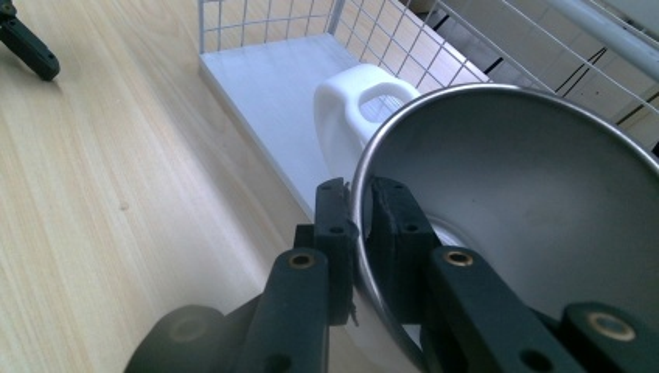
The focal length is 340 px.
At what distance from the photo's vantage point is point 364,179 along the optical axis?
0.093 meters

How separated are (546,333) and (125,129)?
28.4cm

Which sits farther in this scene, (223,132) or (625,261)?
(223,132)

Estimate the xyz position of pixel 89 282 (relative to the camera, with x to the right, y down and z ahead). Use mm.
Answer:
(-136, 54, 190)

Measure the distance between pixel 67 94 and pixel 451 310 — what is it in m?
0.314

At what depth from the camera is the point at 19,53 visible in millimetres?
246

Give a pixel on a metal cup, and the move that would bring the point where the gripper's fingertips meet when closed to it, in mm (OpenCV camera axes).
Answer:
[536,210], offset (82, 4, 34)

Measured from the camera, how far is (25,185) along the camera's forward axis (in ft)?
0.693

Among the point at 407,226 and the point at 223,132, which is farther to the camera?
the point at 223,132

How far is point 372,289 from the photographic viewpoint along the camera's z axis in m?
0.077

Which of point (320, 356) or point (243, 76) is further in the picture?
point (243, 76)

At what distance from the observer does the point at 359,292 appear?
0.079m

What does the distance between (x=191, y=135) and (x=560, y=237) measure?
0.814 ft

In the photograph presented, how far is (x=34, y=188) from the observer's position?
211 millimetres

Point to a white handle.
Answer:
(366, 117)

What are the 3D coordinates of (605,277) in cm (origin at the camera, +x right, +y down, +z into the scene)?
(9.5, 3.2, 11.6)

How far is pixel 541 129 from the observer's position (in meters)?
0.128

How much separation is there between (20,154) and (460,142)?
10.68 inches

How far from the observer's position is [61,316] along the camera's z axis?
0.581 ft
